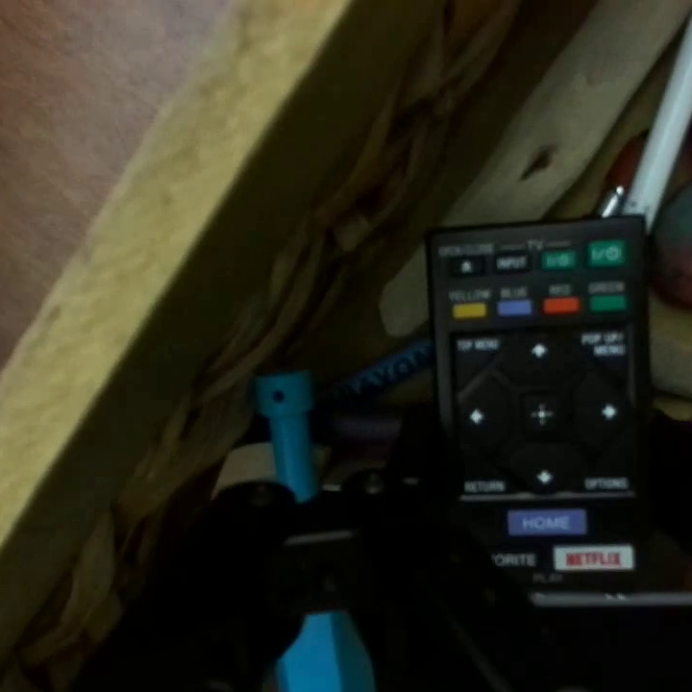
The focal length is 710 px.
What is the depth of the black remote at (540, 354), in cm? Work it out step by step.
True size ~ 7.9 cm
Edges: (535, 223), (550, 589)
Size in the image = sqrt((550 - 535)**2 + (589 - 223)**2) = 366 px
Depth = focal length * true size / size in the image = 710 * 7.9 / 366 = 15.3 cm
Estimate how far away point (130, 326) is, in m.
0.084
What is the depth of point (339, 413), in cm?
19.5
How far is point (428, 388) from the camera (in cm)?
19.9
